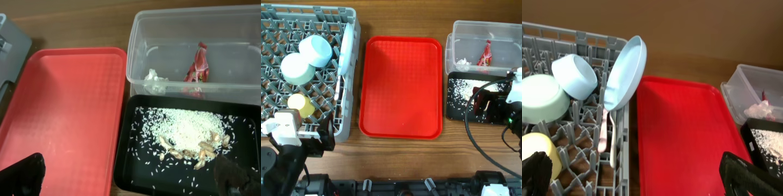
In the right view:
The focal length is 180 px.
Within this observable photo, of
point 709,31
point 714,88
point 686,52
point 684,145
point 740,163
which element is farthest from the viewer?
point 686,52

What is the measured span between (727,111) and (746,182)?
1.771ft

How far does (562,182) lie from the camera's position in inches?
12.98

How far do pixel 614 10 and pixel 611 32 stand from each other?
0.08 m

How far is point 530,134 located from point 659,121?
0.32 meters

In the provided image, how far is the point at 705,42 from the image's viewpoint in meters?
0.75

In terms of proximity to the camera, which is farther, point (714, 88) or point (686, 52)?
point (686, 52)

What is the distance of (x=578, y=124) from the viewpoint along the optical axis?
40.5cm

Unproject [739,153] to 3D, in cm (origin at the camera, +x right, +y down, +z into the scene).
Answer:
(23.5, 15.2, 50.1)

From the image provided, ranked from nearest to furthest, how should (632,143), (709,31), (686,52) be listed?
(632,143)
(709,31)
(686,52)

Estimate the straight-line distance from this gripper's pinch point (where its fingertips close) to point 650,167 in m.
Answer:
0.33

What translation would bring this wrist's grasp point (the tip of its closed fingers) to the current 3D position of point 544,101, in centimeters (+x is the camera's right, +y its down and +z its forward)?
(-20.5, -2.6, 23.8)

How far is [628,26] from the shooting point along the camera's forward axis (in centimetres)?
64.2

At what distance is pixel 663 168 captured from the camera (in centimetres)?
41.3

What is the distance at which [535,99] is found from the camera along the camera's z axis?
0.33 metres

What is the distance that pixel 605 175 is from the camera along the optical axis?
36.4cm

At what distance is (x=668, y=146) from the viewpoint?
1.488 feet

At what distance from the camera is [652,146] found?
44.2 cm

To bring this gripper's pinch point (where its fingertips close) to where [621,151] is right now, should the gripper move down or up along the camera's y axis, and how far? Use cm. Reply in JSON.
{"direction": "down", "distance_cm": 7.1}

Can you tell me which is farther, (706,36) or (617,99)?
(706,36)

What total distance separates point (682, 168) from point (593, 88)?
28.8cm

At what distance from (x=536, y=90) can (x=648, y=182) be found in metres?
0.31

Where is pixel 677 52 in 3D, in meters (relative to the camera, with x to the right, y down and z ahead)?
(0.103, -0.190, 0.762)

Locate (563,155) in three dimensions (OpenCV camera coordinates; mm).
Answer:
(-152, 98, 288)

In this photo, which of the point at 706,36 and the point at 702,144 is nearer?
the point at 702,144

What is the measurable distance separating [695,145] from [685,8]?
0.46 m

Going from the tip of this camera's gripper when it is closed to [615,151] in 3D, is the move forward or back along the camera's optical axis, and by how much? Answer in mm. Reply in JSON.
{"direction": "forward", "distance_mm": 281}
